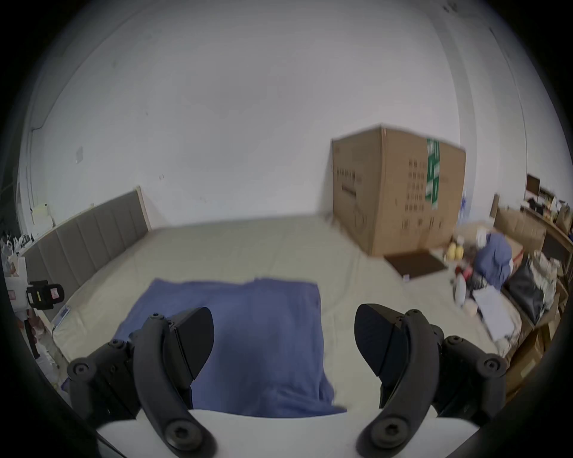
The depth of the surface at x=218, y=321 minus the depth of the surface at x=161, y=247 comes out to -41.9cm.
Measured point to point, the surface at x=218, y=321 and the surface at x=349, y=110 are 131.4cm apart.
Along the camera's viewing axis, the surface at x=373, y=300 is 43.2cm out.
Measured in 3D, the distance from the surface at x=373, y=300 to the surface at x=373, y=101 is 123.8cm.
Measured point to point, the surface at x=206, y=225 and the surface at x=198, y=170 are 38.7cm apart.
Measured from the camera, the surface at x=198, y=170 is 102.9cm away.
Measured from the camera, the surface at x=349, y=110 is 90.2cm away.
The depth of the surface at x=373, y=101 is 86.2cm.
